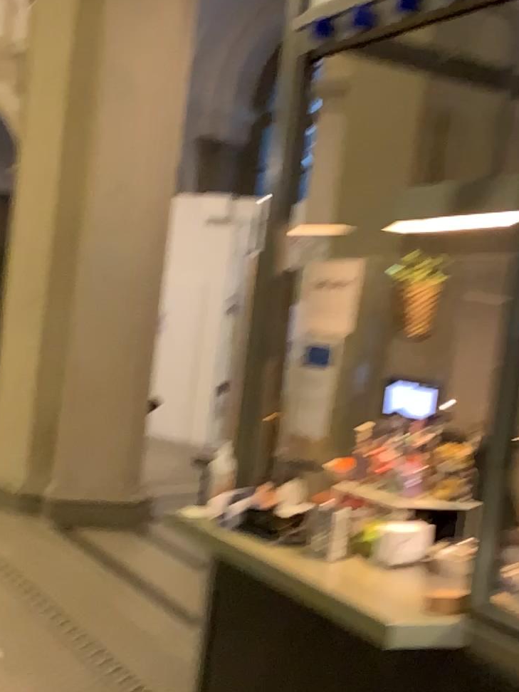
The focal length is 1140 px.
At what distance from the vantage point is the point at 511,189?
3.81 metres

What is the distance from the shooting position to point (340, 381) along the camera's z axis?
4.44m

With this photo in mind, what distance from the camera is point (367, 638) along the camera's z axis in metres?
2.48

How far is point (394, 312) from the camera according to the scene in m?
4.39

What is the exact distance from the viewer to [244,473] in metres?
3.66

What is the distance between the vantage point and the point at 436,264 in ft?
14.2

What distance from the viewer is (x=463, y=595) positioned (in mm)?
2658

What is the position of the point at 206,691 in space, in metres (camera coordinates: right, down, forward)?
(-0.17, 1.09, 3.54)

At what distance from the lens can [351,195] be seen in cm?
456

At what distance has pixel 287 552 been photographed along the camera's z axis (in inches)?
117
